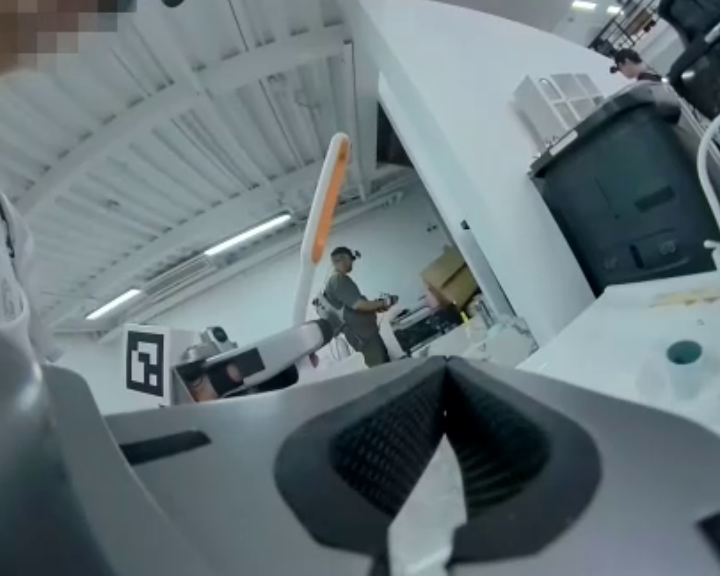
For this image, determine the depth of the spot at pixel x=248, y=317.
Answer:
447 cm
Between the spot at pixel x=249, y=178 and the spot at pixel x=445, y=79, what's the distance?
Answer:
270 cm
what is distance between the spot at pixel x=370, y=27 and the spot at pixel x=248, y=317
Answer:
431 cm
